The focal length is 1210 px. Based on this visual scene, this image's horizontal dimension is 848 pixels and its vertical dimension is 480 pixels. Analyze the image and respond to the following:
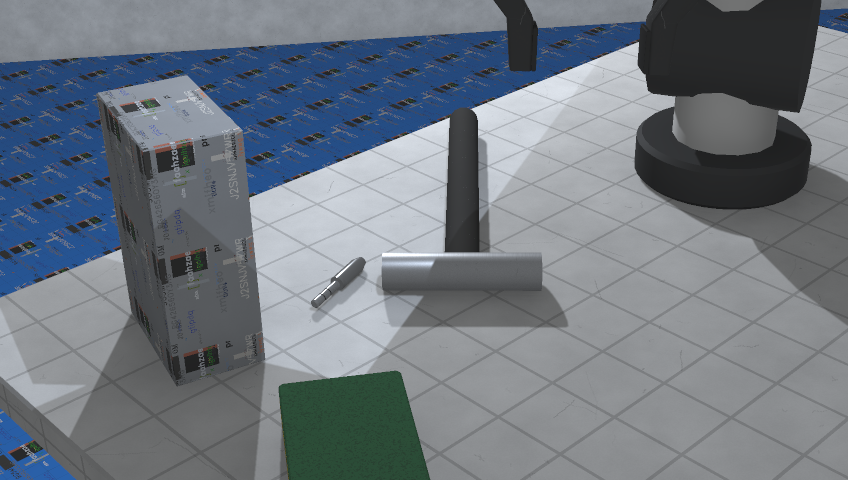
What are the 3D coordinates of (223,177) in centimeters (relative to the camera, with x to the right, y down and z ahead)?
(-11.7, -3.6, 70.3)

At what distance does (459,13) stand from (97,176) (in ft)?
4.50

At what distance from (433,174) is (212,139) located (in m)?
0.34

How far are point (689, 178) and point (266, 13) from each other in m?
2.99

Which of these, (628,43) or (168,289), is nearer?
(168,289)

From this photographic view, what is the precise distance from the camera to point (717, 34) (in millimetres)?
895

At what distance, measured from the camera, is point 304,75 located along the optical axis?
3.59 m

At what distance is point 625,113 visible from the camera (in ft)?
3.64

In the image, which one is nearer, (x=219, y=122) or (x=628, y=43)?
(x=219, y=122)

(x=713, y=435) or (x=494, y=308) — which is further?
(x=494, y=308)

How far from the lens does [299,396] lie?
2.274 feet

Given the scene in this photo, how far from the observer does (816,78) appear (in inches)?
46.29

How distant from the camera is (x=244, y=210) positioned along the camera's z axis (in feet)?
2.36

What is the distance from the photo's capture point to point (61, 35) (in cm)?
371.3

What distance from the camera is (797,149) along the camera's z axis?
3.129 feet

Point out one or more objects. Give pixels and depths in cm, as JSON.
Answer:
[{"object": "plug", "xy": [340, 280], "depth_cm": 84.2}, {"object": "hammer", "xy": [462, 235], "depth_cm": 86.1}]

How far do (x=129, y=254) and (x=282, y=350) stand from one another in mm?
117

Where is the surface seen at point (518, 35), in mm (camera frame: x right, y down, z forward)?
(40, -86, 507)
